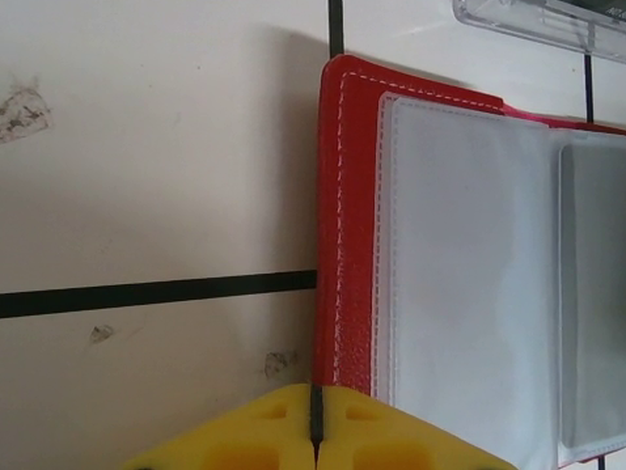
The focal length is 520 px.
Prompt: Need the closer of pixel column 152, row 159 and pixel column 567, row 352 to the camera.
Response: Pixel column 152, row 159.

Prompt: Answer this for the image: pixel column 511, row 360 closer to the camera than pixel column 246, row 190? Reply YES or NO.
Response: NO.

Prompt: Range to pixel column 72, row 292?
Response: 87 mm.

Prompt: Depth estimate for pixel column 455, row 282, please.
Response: 120 mm.

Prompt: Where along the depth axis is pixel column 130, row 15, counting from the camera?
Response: 92 mm.

